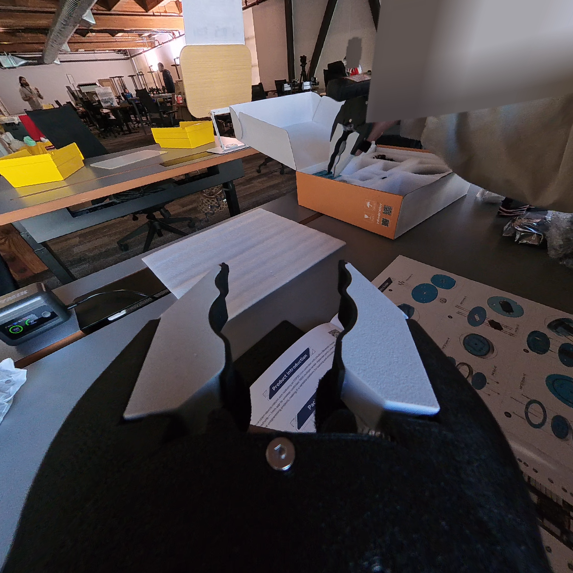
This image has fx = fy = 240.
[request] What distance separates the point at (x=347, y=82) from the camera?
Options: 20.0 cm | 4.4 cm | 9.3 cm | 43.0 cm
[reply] 43.0 cm
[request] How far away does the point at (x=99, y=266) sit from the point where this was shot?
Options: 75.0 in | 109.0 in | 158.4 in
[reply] 75.0 in
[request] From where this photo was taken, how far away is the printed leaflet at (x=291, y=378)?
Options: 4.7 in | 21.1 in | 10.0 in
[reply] 10.0 in
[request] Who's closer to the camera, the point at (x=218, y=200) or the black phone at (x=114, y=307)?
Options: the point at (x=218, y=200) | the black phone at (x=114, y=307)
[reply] the black phone at (x=114, y=307)
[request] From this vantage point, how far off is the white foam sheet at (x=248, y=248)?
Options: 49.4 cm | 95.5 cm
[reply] 49.4 cm
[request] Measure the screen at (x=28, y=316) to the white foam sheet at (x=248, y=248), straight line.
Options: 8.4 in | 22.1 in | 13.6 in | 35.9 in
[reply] 13.6 in
